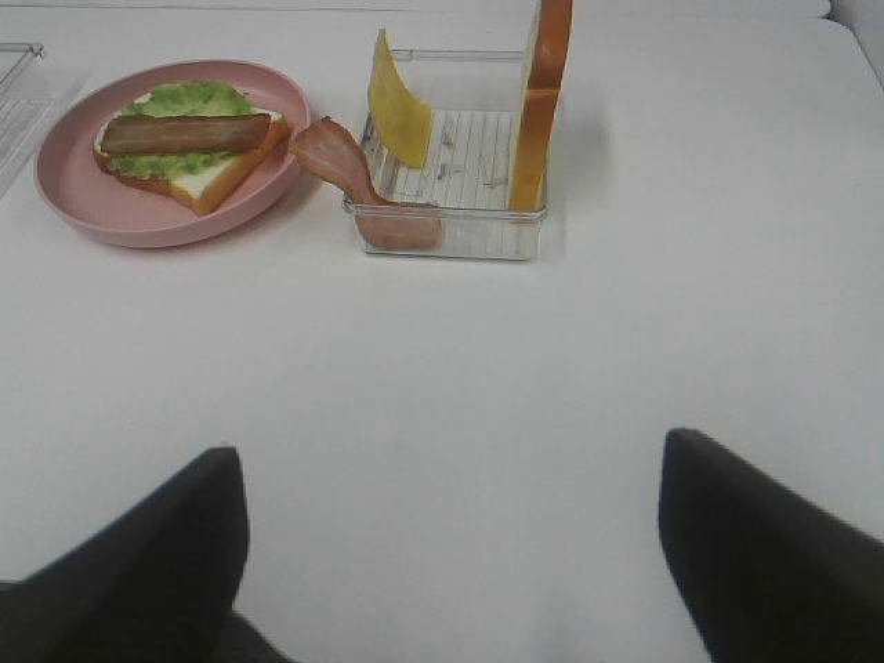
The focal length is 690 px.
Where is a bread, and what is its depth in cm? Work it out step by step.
Location: (550, 28)
Edges: (521, 101), (555, 107)
Size in the image = √((555 − 521)² + (107 − 101)²) = 35 px
Real size ≈ 2.1 cm
Distance from the camera = focal length × real size / size in the image = 690 × 2.1 / 35 = 41.4 cm
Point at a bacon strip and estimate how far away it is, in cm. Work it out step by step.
Location: (130, 134)
Edges: (104, 134), (265, 132)
Size in the image = √((265 − 104)² + (134 − 132)²) = 161 px
Real size ≈ 12.5 cm
Distance from the camera = focal length × real size / size in the image = 690 × 12.5 / 161 = 53.6 cm
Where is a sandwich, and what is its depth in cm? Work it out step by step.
Location: (188, 138)
Edges: (138, 188), (235, 89)
Size in the image = √((235 − 138)² + (188 − 89)²) = 139 px
Real size ≈ 11.4 cm
Distance from the camera = focal length × real size / size in the image = 690 × 11.4 / 139 = 56.6 cm
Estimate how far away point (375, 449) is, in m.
0.383
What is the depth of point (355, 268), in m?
0.472
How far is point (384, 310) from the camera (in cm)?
44.7
